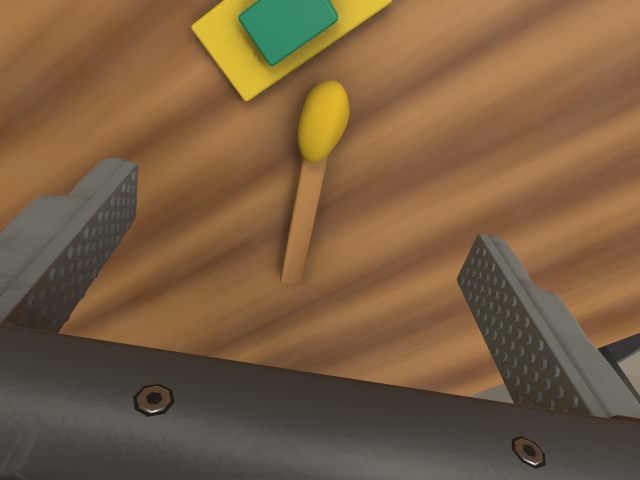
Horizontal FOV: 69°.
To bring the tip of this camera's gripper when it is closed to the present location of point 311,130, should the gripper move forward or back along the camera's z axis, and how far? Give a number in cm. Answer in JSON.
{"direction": "forward", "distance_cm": 10.7}

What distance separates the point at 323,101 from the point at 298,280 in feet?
0.462

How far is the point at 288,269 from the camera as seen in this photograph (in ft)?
1.112

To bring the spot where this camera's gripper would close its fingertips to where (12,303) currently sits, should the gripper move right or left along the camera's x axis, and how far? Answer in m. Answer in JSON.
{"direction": "left", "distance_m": 0.051}

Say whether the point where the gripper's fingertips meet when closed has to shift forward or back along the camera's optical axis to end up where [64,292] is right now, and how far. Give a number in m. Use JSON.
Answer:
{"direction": "back", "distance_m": 0.052}

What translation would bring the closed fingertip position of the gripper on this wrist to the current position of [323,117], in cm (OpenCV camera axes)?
(0.5, -6.3, 10.3)

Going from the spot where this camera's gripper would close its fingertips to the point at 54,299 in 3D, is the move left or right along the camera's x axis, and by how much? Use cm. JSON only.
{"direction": "left", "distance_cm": 5.3}

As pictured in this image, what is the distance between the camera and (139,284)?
365mm

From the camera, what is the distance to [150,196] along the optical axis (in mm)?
322

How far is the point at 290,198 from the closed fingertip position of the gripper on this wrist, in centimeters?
17.1

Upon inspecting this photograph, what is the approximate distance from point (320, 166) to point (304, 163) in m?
0.010

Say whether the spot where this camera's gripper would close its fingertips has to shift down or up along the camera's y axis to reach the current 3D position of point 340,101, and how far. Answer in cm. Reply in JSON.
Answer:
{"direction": "up", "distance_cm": 7.1}

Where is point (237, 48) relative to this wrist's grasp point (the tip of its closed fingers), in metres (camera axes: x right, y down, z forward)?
(-0.043, -0.102, 0.106)

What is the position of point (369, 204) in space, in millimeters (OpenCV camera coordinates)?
(35, -25, 323)

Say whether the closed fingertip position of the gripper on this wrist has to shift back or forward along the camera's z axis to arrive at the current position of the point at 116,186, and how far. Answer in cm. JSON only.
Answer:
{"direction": "back", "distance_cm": 2.8}

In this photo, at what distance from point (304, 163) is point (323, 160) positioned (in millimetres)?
12

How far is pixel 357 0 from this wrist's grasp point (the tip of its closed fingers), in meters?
0.155

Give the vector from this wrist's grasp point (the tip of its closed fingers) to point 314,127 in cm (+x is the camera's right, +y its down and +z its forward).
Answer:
(0.0, -5.8, 10.6)

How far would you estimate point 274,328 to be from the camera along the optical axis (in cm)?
38.9

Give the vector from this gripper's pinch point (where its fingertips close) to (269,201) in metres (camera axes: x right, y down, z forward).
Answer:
(-0.032, -0.022, 0.170)
